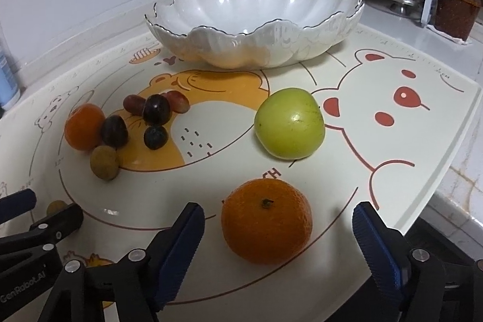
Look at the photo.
1. As seen in the frame, should the white scalloped bowl at column 314, row 33 be carried up or down to reach the green apple?
Down.
2. Is the orange at column 266, row 220 farther from the camera or closer to it than the white scalloped bowl at column 314, row 33?
Closer.
3. To put the green apple at the orange at column 266, row 220, which way in the frame must it move? Answer with up or down.
Down.
